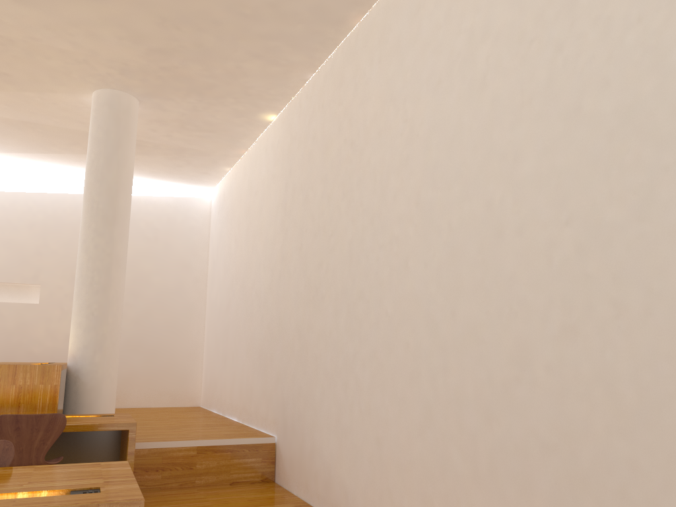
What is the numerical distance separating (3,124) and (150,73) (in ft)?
8.11

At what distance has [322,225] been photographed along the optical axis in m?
4.54

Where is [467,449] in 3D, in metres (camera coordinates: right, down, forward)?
(0.58, 0.88, 2.63)

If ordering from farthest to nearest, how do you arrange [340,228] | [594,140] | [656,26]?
[340,228] → [594,140] → [656,26]

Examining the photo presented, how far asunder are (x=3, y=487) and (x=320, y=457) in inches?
100

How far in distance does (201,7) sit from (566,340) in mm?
3388

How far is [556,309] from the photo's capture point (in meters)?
2.20

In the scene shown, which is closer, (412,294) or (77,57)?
(412,294)

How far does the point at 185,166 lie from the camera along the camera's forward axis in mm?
7775

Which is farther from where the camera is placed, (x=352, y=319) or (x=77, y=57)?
(x=77, y=57)

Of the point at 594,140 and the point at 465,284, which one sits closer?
the point at 594,140

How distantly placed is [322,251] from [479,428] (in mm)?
2210

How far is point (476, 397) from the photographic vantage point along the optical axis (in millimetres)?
2601

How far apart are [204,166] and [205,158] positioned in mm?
383

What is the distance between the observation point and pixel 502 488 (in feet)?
7.86

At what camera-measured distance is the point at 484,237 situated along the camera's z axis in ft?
8.66

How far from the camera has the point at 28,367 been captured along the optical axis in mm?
4503

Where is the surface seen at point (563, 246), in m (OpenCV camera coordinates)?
(0.84, -0.03, 2.19)

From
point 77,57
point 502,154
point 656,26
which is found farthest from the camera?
point 77,57

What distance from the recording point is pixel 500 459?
7.95 ft

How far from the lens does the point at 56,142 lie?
7016 millimetres

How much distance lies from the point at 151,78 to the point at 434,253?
11.6 feet

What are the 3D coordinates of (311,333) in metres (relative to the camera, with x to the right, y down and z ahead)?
(-0.20, 0.62, 4.56)
